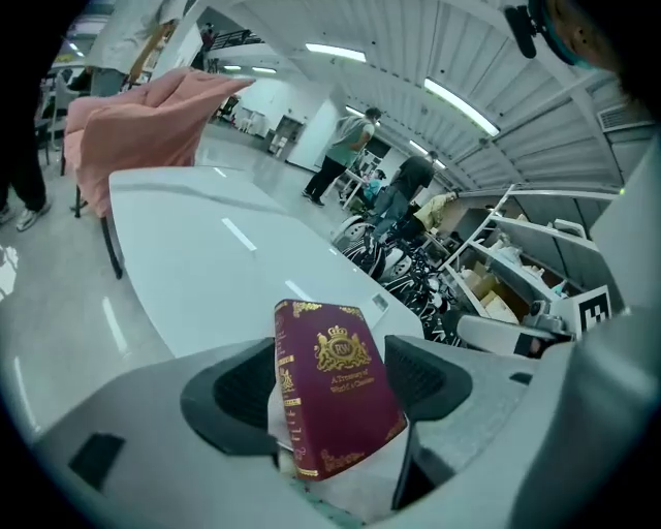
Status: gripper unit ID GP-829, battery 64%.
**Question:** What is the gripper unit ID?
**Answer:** The gripper unit ID is GP-829.

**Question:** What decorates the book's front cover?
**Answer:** It has a gold crest with a crown and ornate gold corner designs.

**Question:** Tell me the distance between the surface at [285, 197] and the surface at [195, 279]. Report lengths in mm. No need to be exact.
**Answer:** 2368

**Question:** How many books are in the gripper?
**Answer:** There is one book in the gripper.

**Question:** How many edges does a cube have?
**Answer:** A cube has 12 edges.

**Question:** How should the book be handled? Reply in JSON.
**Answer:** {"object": "book", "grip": "hold firmly by the spine and opposite edge", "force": "moderate", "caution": "keep it closed and avoid scraping the cover"}

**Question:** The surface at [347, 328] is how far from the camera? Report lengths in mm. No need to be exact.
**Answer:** 245

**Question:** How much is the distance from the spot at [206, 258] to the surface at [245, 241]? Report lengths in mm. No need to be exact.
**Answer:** 108

